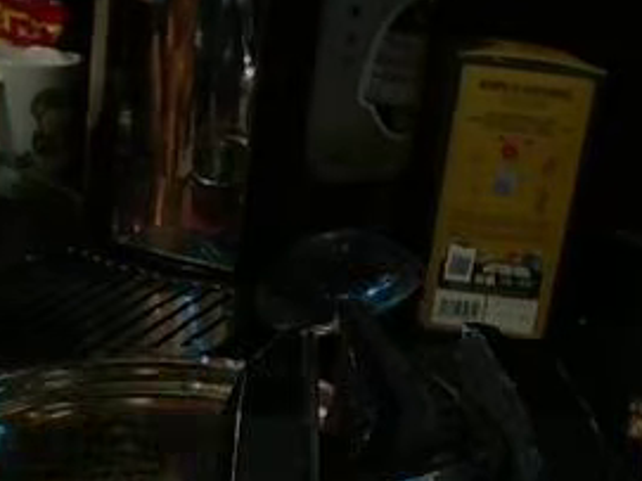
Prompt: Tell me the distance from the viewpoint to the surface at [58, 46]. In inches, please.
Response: About 27.5in.

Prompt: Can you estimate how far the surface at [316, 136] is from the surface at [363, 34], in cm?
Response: I get 4.8cm.

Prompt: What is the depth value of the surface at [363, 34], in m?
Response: It's 0.402m away.

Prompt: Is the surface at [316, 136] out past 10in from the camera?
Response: yes

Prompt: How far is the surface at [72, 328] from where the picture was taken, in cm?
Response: About 37.6cm.

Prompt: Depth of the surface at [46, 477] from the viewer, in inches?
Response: I'd estimate 10.7in.

